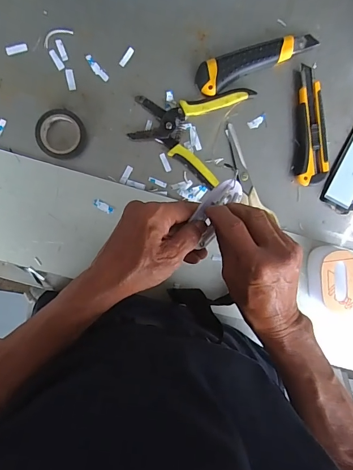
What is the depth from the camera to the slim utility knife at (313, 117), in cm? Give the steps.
Edge pixels: (309, 66), (308, 186)
Physical size parallel to the image plane ≈ 16.3 cm
Apparent size = √((309 - 308)² + (186 - 66)²) = 120 px
Focal length ≈ 350 px
Distance from the camera = focal length × physical size / apparent size = 350 × 16.3 / 120 = 47.5 cm
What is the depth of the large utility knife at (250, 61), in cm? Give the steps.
Edge pixels: (198, 89), (310, 34)
Physical size parallel to the image plane ≈ 16.4 cm
Apparent size = √((310 - 198)² + (89 - 34)²) = 125 px
Distance from the camera = focal length × physical size / apparent size = 350 × 16.4 / 125 = 45.9 cm
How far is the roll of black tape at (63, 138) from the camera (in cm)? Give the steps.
Edge pixels: (35, 134), (86, 134)
Physical size parallel to the image plane ≈ 6.5 cm
Apparent size = 86 - 35 = 51 px
Distance from the camera = focal length × physical size / apparent size = 350 × 6.5 / 51 = 44.6 cm
